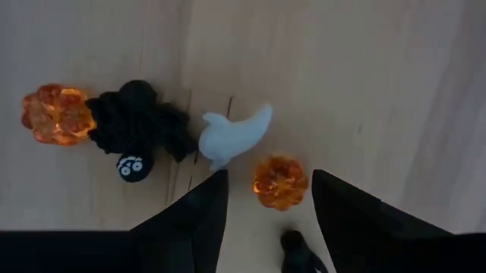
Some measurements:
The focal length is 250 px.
Q1. Between the claim that the white ghost is further left than the black spider and the claim that the black spider is further left than the white ghost, which is correct, the first claim or the second claim?
A1. the second claim

Q2. If this photo were flipped left to right, which half would the black spider appear in, left or right?
A2. right

